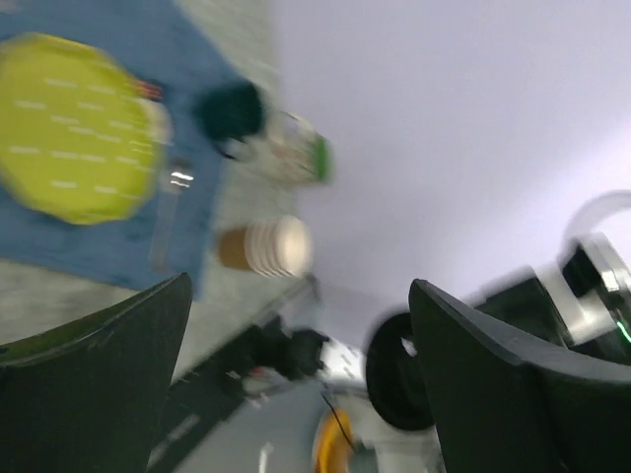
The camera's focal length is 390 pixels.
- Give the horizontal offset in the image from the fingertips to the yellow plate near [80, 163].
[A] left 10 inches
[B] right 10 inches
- A
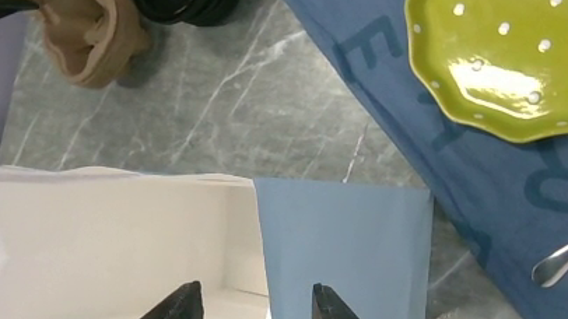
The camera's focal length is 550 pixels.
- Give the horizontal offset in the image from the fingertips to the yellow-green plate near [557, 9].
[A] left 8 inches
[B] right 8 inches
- B
